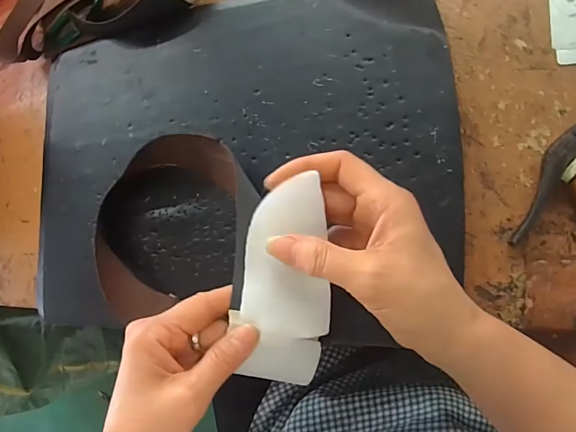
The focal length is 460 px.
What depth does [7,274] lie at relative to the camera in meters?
0.476

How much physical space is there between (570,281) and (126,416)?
1.090 ft

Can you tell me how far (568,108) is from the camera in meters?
0.331

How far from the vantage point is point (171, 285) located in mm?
391

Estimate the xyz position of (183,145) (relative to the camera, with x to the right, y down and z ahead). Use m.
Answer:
(-0.083, -0.058, 0.366)

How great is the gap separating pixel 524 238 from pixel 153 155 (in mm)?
308

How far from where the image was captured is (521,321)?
1.057ft

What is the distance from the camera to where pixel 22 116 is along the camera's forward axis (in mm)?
496

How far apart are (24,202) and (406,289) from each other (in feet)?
1.456

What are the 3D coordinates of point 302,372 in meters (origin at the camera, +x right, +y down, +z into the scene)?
(0.012, 0.104, 0.299)

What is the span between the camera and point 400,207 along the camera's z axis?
0.256 m

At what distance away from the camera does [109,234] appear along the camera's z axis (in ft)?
1.369

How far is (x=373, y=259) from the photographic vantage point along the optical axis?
0.242m

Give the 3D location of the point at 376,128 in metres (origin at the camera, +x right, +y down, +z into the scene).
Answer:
(0.071, -0.069, 0.356)

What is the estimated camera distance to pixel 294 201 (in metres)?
0.271

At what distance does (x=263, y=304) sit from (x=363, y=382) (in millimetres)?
228

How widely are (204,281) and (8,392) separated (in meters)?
0.729
